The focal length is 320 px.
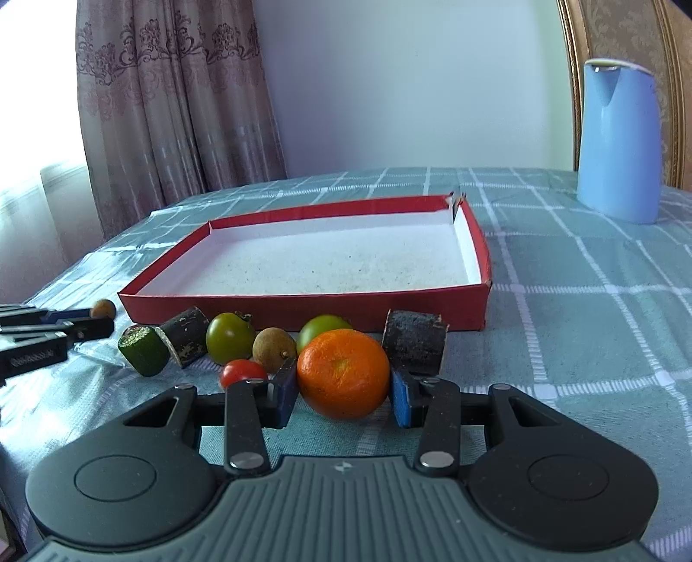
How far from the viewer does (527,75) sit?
0.74 metres

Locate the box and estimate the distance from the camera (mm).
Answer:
(303, 309), 209 mm

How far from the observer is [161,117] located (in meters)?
0.85

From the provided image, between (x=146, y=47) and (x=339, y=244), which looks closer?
(x=339, y=244)

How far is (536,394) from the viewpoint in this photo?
144 mm

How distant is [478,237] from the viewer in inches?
9.72

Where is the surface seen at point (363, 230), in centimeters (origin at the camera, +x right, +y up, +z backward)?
(2.4, 6.6, -36.4)

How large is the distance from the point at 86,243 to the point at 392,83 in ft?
3.96

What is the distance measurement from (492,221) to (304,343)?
0.921 feet

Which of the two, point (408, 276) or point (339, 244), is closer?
point (408, 276)

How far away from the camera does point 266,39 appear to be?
1105 mm

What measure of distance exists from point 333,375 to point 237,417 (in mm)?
51

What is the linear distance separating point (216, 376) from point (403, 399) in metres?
0.15

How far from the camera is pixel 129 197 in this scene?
91.3 cm

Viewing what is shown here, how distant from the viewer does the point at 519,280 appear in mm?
238

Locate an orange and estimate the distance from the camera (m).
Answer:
(343, 374), 0.118 m

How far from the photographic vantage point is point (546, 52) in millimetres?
660

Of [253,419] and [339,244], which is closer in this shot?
[253,419]

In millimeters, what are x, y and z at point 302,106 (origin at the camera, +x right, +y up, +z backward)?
(-168, 781, -1229)
